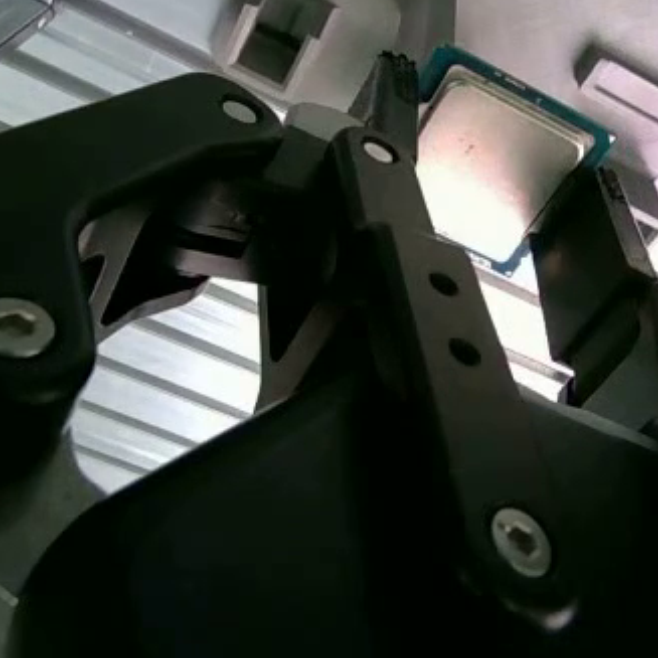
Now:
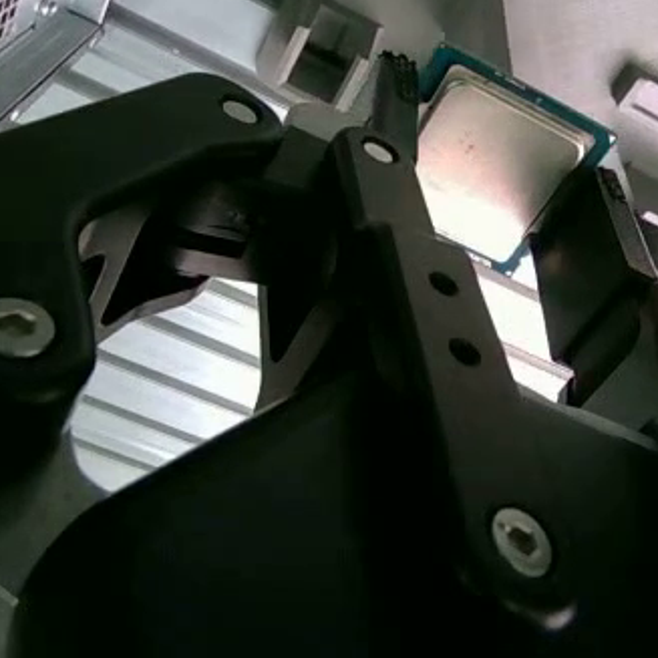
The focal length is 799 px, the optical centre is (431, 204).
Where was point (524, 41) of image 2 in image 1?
[483, 21]
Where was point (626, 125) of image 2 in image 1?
[591, 108]
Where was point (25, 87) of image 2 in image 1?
out of view
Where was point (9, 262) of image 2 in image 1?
on the gripper
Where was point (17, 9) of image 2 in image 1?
out of view
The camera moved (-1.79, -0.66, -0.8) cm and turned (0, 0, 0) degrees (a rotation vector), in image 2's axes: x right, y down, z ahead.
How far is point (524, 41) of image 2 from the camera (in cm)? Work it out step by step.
Same point in image 1: (483, 21)
Lens distortion: small
Corrected for the turn = (483, 21) rotated by (0, 0, 0) degrees = (483, 21)
Parallax in x = 483 - 524 = -41 px
Pixels from centre = 483 - 431 = 52 px
Depth = (focal length · move right - pixels from centre · move ahead) / parallax = (799 · (-1.79) - 52 · (-0.8)) / (-41) = (-1430.21 - (-41.6)) / (-41) = -1388.61 / (-41) = 33.9 cm
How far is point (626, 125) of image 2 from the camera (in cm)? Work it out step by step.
Same point in image 1: (591, 108)
Lens distortion: small
Corrected for the turn = (591, 108) rotated by (0, 0, 0) degrees = (591, 108)
Parallax in x = 591 - 626 = -35 px
Pixels from centre = 591 - 431 = 160 px
Depth = (focal length · move right - pixels from centre · move ahead) / parallax = (799 · (-1.79) - 160 · (-0.8)) / (-35) = (-1430.21 - (-128)) / (-35) = -1302.21 / (-35) = 37.2 cm
